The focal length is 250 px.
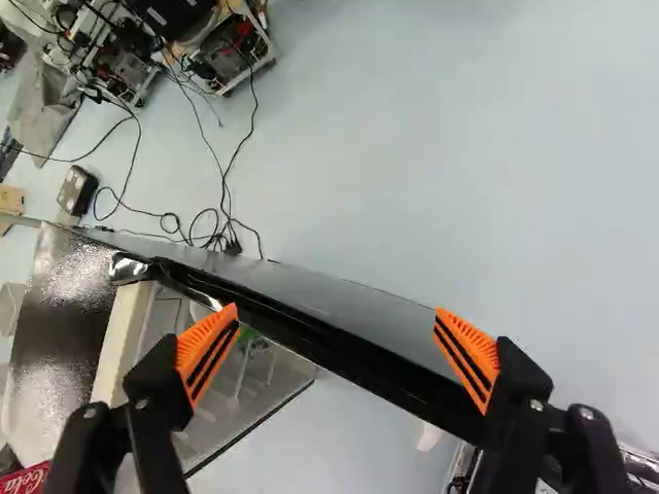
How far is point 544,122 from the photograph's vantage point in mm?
891

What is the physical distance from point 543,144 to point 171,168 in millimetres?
2017

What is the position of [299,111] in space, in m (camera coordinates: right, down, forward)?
(-0.219, -0.774, 1.303)

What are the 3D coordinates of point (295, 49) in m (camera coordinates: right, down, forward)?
(-0.254, -1.164, 1.366)

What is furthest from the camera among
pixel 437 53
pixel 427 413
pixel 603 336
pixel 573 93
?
pixel 437 53

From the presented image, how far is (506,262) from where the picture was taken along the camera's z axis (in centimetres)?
88.0

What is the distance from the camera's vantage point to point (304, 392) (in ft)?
3.579

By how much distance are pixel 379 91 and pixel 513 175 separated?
0.701m

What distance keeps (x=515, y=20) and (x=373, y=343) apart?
4.755ft

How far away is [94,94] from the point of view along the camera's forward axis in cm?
157.4

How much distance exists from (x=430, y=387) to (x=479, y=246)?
33.87 inches

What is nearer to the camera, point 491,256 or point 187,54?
point 491,256

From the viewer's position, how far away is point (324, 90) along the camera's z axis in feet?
4.133

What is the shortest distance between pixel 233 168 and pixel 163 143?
28.58 inches

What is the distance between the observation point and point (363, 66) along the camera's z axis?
119.3cm

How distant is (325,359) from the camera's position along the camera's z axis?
0.789 ft

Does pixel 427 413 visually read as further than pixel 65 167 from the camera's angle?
No

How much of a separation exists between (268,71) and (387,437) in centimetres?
193.5

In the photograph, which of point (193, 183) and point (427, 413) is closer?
point (427, 413)

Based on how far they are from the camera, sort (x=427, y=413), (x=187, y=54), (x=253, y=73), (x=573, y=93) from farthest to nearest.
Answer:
(x=253, y=73)
(x=187, y=54)
(x=573, y=93)
(x=427, y=413)

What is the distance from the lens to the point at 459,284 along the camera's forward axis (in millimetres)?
926

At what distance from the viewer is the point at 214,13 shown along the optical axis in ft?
3.428

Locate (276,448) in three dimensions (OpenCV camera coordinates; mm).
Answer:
(-289, 862, 1104)
